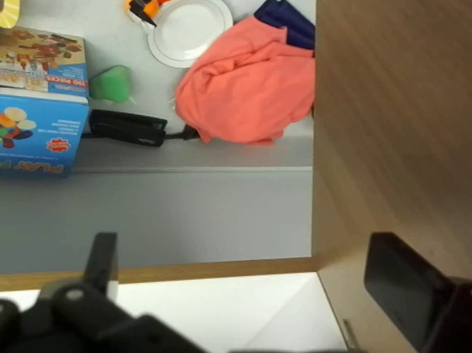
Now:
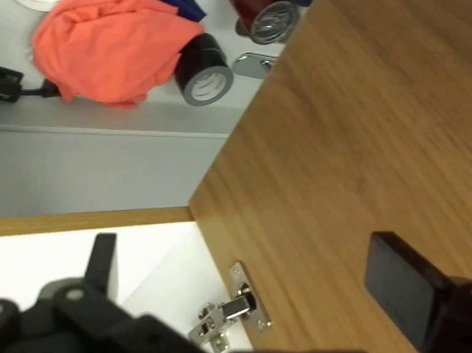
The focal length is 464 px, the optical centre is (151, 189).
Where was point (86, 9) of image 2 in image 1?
[222, 62]
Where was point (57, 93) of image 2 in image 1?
[197, 135]
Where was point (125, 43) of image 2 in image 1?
[259, 89]
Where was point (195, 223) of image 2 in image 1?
[316, 274]
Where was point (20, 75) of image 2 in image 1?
[164, 122]
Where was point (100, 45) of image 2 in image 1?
[235, 93]
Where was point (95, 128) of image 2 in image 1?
[232, 167]
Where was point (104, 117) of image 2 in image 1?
[241, 155]
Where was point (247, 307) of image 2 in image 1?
out of view
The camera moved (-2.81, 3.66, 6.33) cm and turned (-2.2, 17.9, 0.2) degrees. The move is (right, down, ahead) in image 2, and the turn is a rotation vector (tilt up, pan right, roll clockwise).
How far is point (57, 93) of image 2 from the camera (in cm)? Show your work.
Match in image 1: (197, 135)
Lens distortion: small
Corrected for the turn = (197, 135) rotated by (2.2, -17.9, -0.2) degrees = (50, 116)
Parallax in y = 116 - 93 = 23 px
Pixels from centre = 116 - 189 = -73 px
Depth = (focal length · move down - pixels from centre · move ahead) / parallax = (464 · 3.66 - (-73) · 6.33) / 23 = (1698.24 - (-462.09)) / 23 = 2160.33 / 23 = 93.9 cm
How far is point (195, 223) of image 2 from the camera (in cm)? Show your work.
Match in image 1: (316, 274)
Lens distortion: small
Corrected for the turn = (316, 274) rotated by (2.2, -17.9, -0.2) degrees = (164, 251)
Parallax in x = 164 - 195 = -31 px
Pixels from centre = 164 - 151 = 13 px
Depth = (focal length · move right - pixels from centre · move ahead) / parallax = (464 · (-2.81) - 13 · 6.33) / (-31) = (-1303.84 - 82.29) / (-31) = -1386.13 / (-31) = 44.7 cm
